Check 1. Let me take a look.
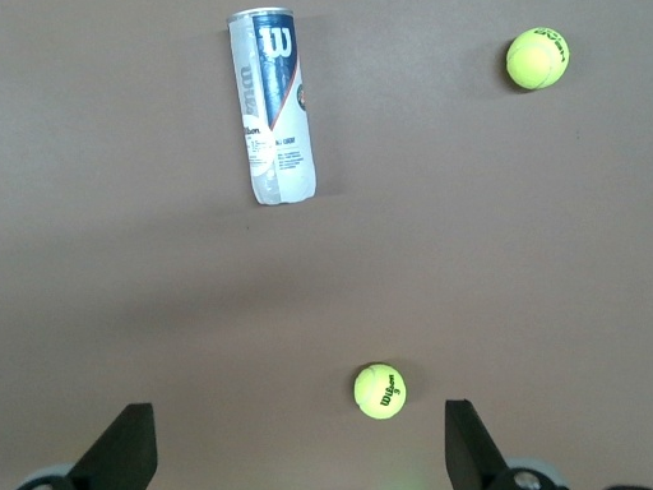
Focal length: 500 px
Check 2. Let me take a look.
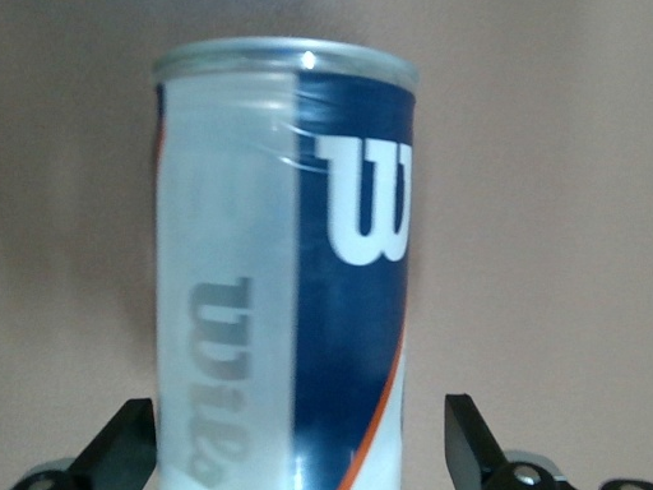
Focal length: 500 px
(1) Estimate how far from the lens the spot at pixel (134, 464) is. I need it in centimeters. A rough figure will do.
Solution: 14 cm.
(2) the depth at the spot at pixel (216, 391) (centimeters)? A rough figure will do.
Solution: 11 cm.
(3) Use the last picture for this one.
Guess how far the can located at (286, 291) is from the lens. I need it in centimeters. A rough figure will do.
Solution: Maybe 11 cm.
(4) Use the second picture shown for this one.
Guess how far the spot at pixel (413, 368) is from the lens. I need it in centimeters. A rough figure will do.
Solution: Roughly 20 cm from the viewpoint.
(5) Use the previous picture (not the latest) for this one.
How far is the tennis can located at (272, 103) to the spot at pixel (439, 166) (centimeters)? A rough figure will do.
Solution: Just about 22 cm.
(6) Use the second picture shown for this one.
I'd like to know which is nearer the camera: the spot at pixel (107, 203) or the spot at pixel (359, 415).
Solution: Going with the spot at pixel (359, 415).
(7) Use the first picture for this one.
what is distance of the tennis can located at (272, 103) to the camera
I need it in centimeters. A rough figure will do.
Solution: It's about 53 cm away.
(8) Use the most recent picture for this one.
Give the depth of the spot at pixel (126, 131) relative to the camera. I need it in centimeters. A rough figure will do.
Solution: It's roughly 17 cm from the lens.
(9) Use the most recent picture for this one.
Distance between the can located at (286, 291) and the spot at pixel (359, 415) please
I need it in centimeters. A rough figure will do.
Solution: Estimated: 3 cm.
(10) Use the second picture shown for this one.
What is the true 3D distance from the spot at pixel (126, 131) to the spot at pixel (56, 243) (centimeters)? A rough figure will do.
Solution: 5 cm
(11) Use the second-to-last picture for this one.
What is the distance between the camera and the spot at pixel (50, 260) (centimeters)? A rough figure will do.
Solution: The depth is 65 cm.
